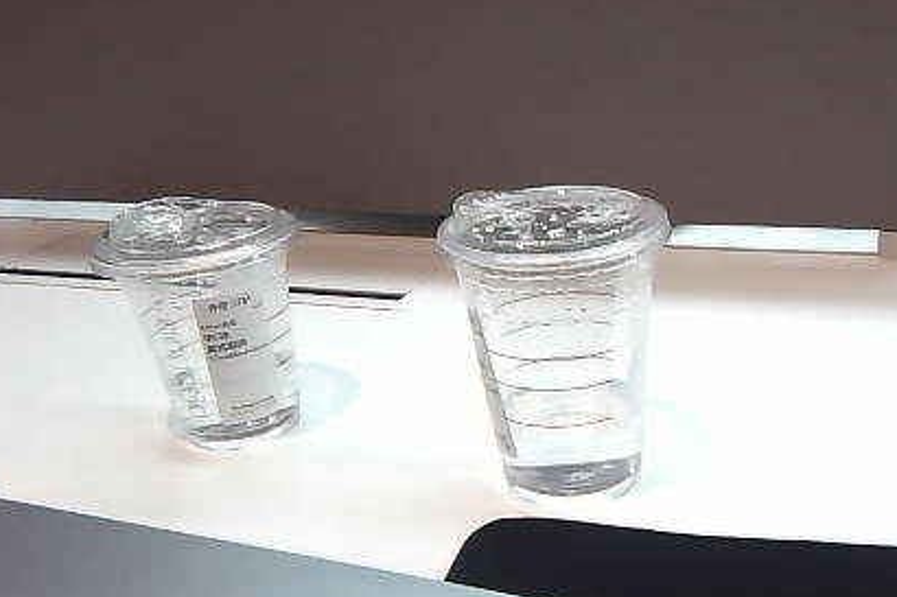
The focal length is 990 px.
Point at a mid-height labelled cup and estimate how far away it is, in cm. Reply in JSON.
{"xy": [554, 263], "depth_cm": 37.1}
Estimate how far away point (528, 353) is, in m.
0.397
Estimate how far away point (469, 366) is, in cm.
57.8
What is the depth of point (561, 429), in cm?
41.6
